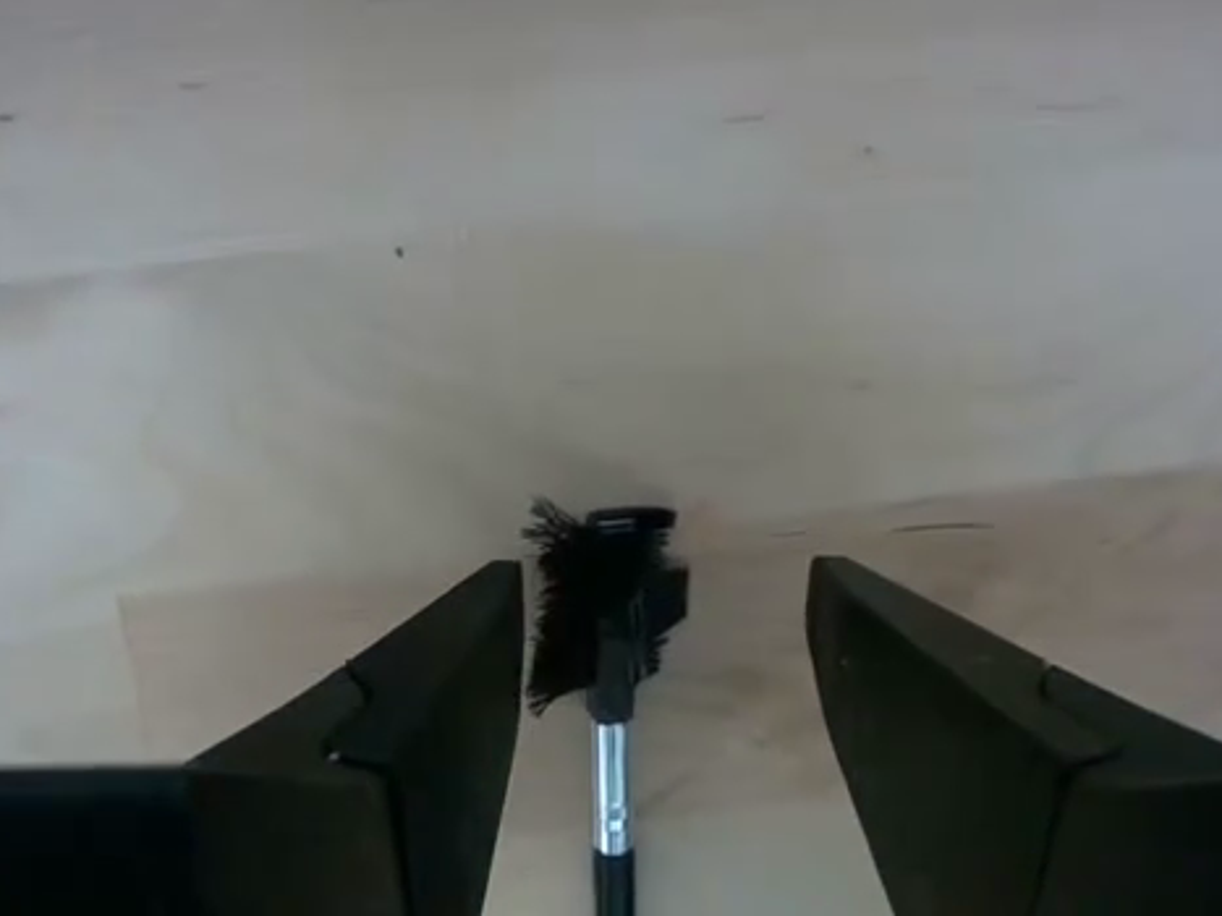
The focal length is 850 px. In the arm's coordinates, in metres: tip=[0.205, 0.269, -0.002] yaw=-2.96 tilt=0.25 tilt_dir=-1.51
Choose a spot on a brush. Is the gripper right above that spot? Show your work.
Brush: pixel (603, 660)
Where the gripper would land: (673, 585)
Gap right in the image ≈ -0.010 m
Gap up in the image ≈ -0.010 m
Image right, in the arm's axes = (cos(yaw), sin(yaw)) = (cos(-2.96), sin(-2.96)) = (-0.984, -0.181)
Image up, in the arm's axes = (-sin(yaw), cos(yaw)) = (0.181, -0.984)
Move = gap right × image right + gap up × image up = -0.010 × (-0.984, -0.181) + (-0.010) × (0.181, -0.984) = (0.008, 0.012) m
New position = tip + move = (0.205, 0.269) + (0.008, 0.012) = (0.213, 0.281) m
Length of the move = √(0.008² + 0.012²) = 0.014 m
Lined up (within 0.02 m)? 0.014 < 0.02, so yes
